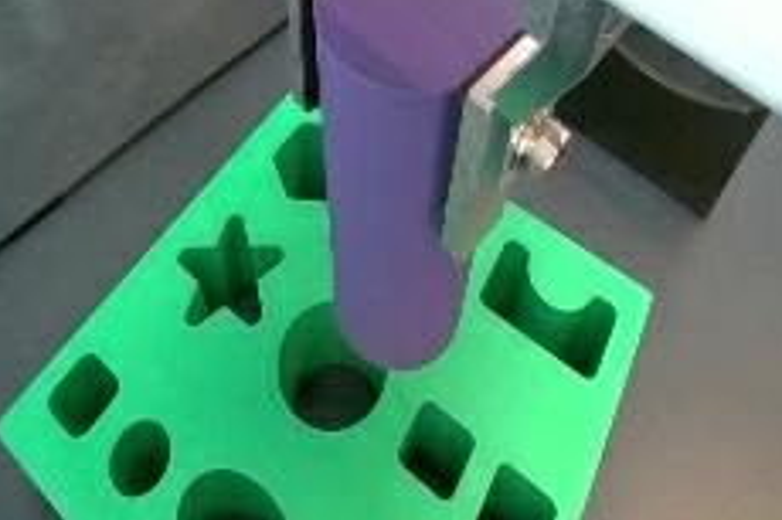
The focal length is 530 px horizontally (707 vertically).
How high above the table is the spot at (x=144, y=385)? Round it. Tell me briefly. It's 0.05 m up.
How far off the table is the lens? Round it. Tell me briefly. The camera is at 0.28 m.
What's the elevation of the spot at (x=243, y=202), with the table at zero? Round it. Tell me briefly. It's 0.05 m up.
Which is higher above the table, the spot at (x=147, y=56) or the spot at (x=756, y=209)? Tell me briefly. It's the spot at (x=147, y=56).
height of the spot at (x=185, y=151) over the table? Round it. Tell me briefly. Its height is 0.00 m.
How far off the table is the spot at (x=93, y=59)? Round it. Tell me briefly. Its height is 0.04 m.
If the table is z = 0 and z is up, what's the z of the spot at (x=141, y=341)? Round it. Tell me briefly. Its height is 0.05 m.
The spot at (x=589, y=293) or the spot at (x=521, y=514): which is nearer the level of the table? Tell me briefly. It's the spot at (x=521, y=514).
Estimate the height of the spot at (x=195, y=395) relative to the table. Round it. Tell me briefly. It's 0.05 m up.
